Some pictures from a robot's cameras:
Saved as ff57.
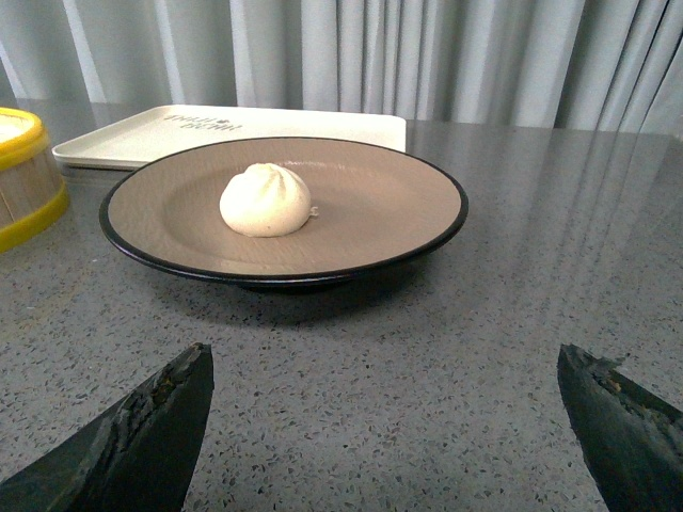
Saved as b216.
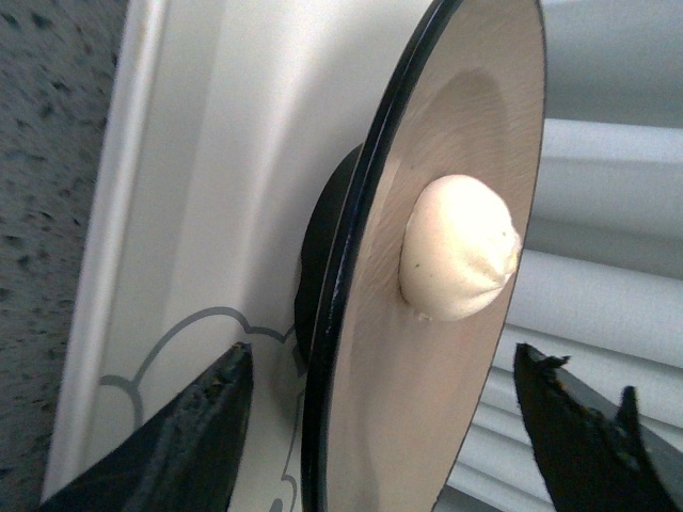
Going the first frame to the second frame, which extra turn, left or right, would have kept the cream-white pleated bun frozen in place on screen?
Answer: right
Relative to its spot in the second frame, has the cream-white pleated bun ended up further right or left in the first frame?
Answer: left
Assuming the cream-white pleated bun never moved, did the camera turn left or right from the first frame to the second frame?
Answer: left
